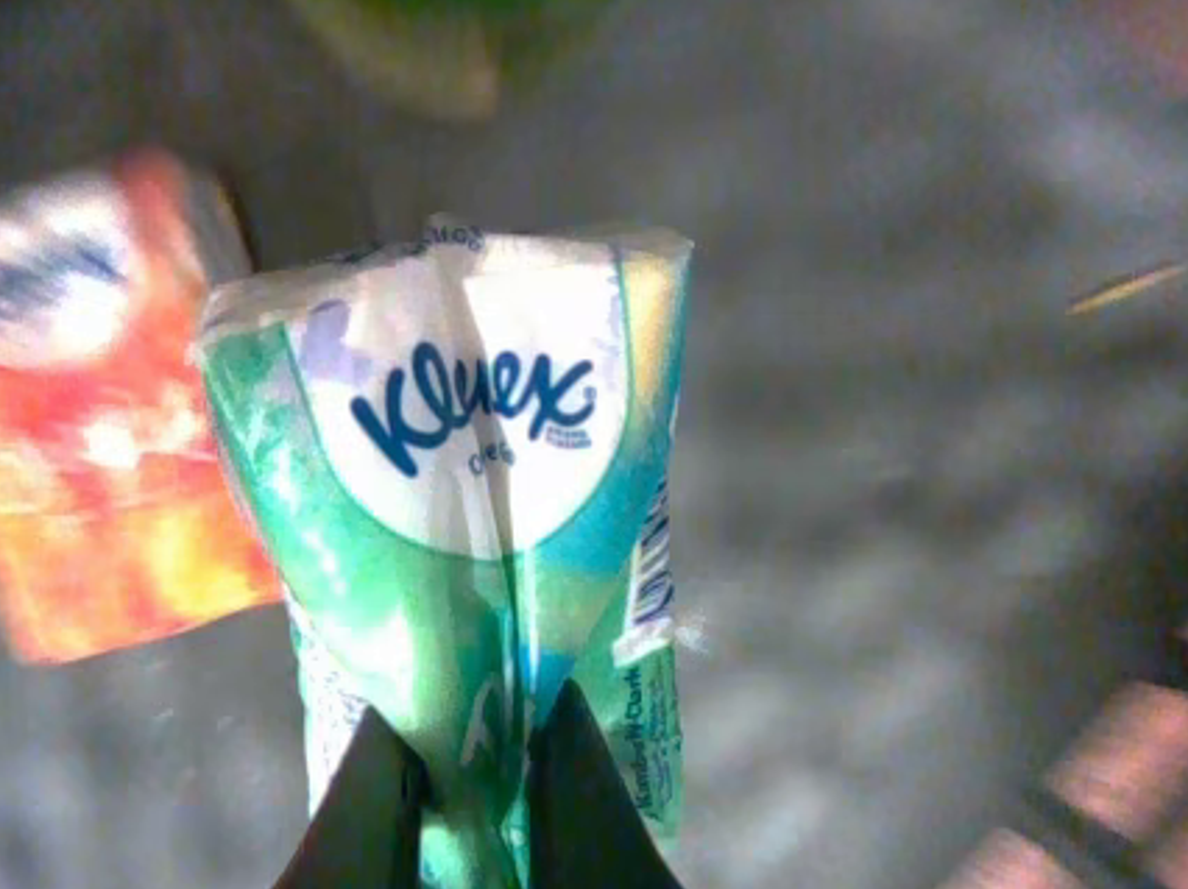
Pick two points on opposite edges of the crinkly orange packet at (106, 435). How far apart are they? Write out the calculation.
Physical size ≈ 7.5 cm
Opposite edges: (27, 191), (171, 633)
Size in the image = √((171 - 27)² + (633 - 191)²) = 465 px
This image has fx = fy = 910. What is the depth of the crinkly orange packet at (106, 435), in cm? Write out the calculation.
Distance = focal length · physical size / size in the image = 910 · 7.5 / 465 = 14.7 cm
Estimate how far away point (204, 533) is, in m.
0.146
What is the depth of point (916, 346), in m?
0.166
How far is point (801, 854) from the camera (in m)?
0.179
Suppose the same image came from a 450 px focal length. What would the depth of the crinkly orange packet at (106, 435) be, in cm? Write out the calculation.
Distance = focal length · physical size / size in the image = 450 · 7.5 / 465 = 7.3 cm
